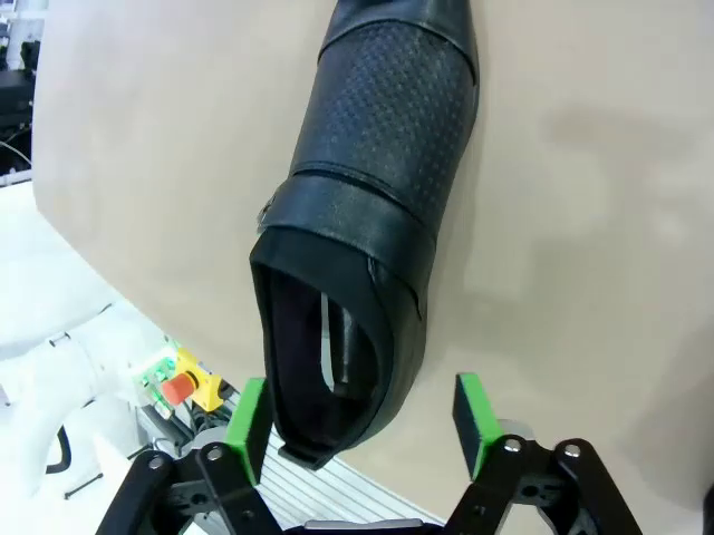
The z-distance from the camera to the finely textured vamp at 392,100 is 151mm.
Comparing point 44,182 with point 69,496, the nearer to the camera is point 44,182.
The actual distance between point 293,400 and the finely textured vamp at 392,100 is close to 146mm.
In this image, the depth of point 509,204 is roughly 197mm.
The distance between the lens and point 345,265 is 142mm.
The range from the camera to point 293,400 is 194mm.
Looking at point 511,280 and point 426,485, what sits nearer the lens is point 511,280.
